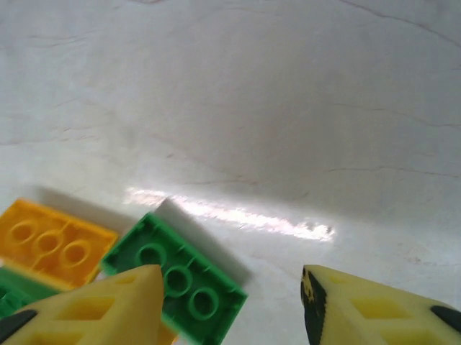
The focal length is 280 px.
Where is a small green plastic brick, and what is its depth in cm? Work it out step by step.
Pixel: (204, 301)
Edge pixels: (124, 238), (230, 326)
Apparent span = sqrt((230 - 124)^2 + (326 - 238)^2) = 138 px
True span ≈ 6.4 cm
Distance = focal length * true span / apparent span = 280 * 6.4 / 138 = 13.0 cm
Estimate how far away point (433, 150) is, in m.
0.110
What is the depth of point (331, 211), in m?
0.126
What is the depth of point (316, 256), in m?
0.133
